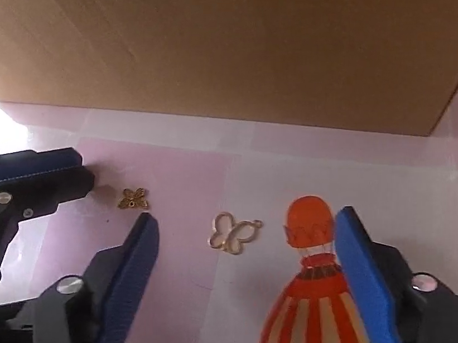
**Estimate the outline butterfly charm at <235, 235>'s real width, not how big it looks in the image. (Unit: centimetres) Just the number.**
2

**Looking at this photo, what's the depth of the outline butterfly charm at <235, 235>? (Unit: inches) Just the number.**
5

